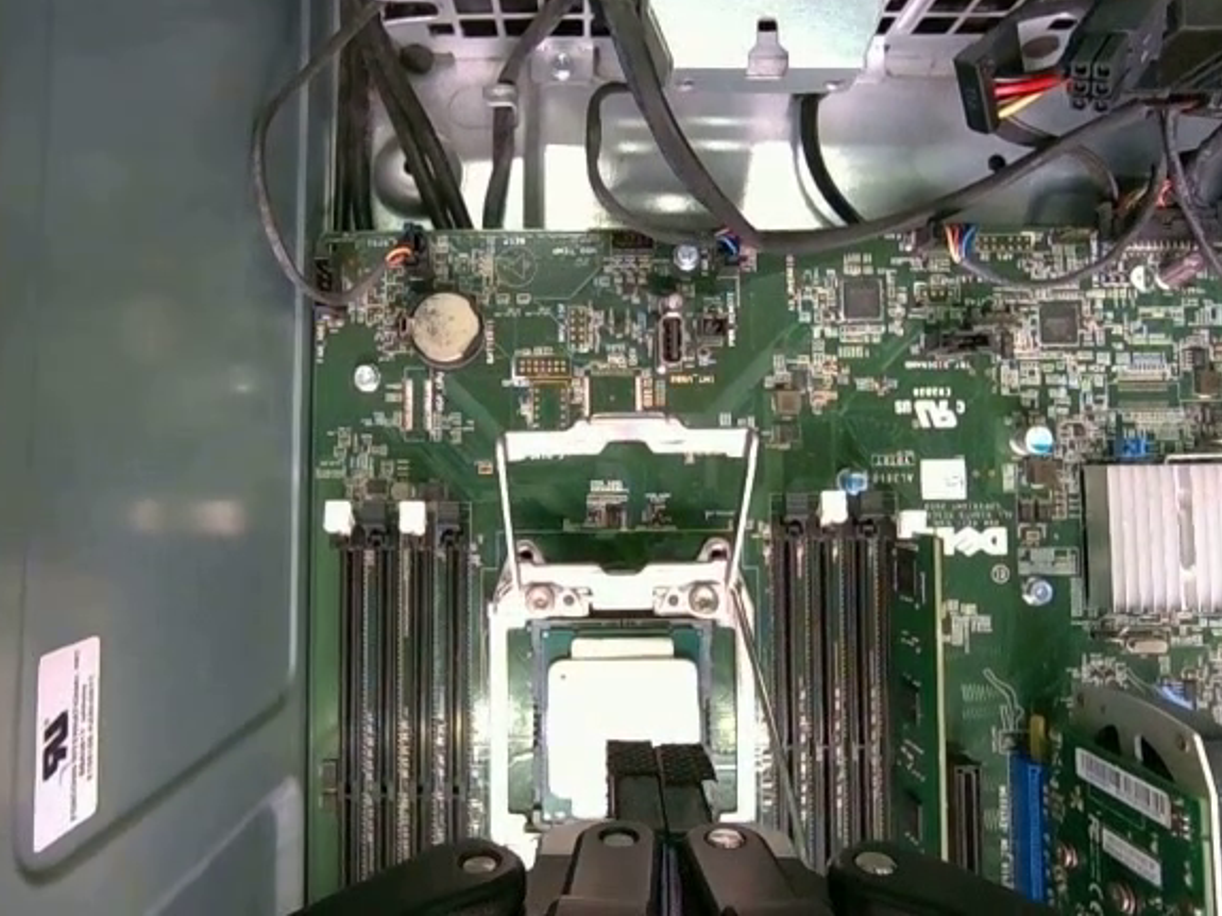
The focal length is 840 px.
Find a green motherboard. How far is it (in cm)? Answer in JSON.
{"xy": [927, 628], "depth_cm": 21.4}
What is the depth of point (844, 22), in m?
0.170
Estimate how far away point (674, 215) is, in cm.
26.4
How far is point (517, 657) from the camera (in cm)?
24.1
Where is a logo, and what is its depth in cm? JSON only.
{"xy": [58, 734], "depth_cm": 13.2}
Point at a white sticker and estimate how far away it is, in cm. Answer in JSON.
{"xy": [66, 672], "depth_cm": 13.4}
